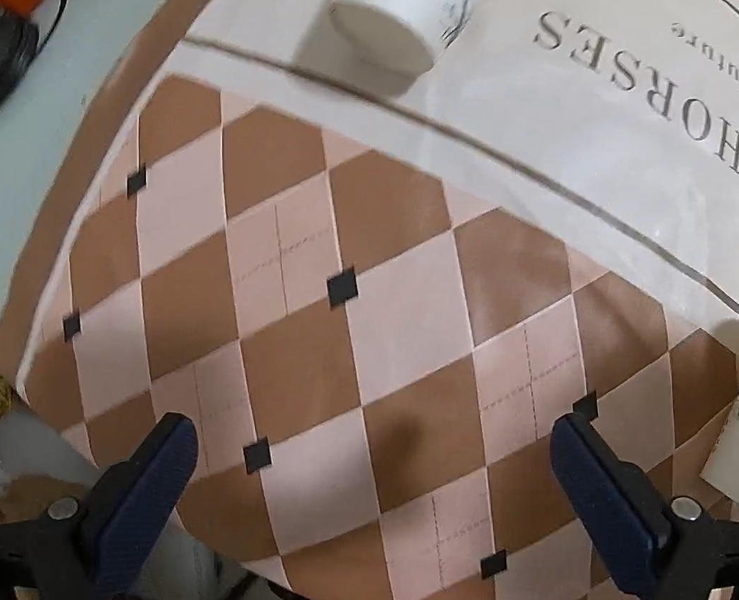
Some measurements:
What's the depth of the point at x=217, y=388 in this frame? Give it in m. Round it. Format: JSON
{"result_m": 0.18}
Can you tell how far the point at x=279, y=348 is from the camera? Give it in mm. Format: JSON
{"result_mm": 182}
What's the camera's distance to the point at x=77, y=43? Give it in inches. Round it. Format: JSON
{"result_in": 8}
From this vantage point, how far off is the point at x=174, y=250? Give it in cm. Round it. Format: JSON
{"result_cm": 19}
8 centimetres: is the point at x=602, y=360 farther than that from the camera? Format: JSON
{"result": true}
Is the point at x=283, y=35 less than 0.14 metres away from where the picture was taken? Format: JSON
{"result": false}
